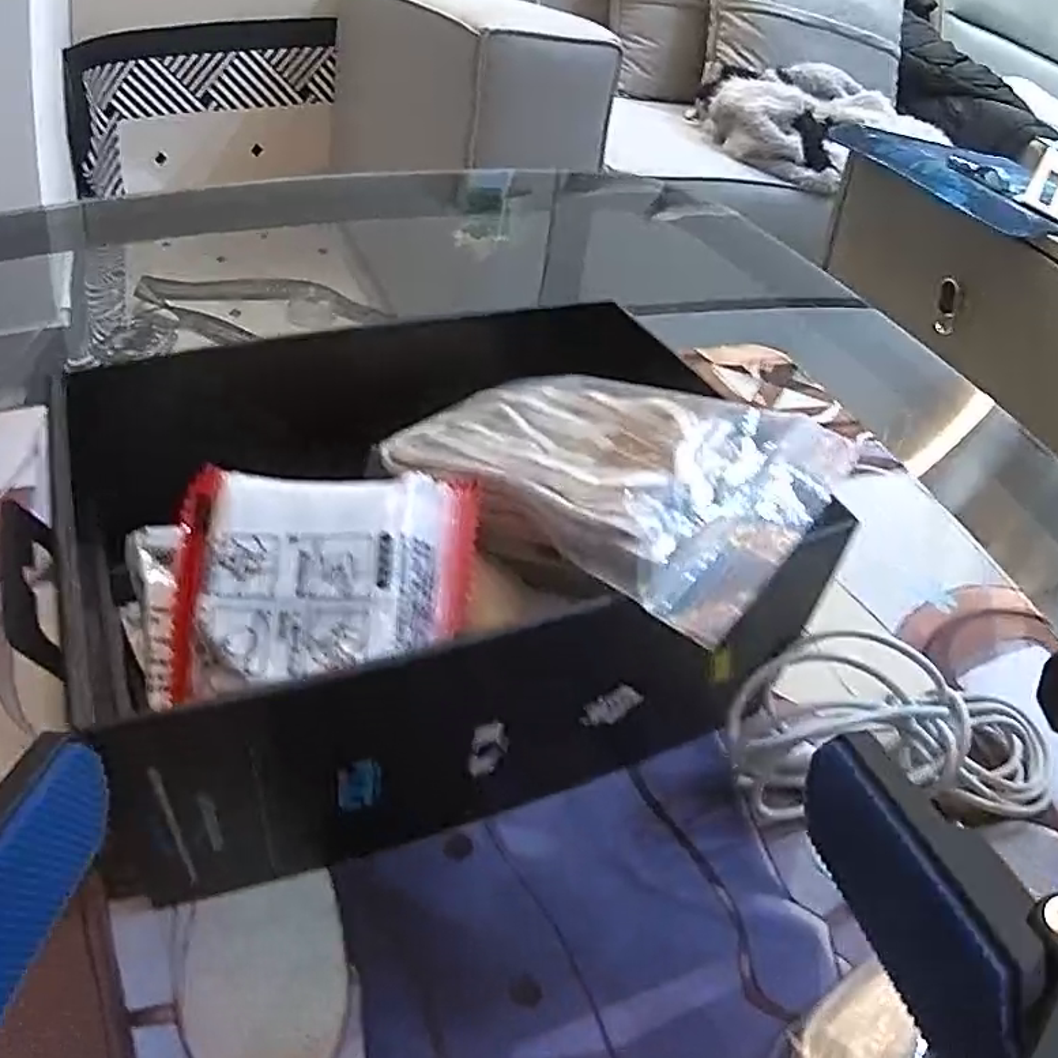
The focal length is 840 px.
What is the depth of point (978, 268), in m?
0.708
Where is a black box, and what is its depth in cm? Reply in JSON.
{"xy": [232, 791], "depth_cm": 14.8}
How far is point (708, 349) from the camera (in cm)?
40.5
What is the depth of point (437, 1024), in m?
0.155
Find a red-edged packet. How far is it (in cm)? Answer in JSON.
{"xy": [293, 576], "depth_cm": 17.0}
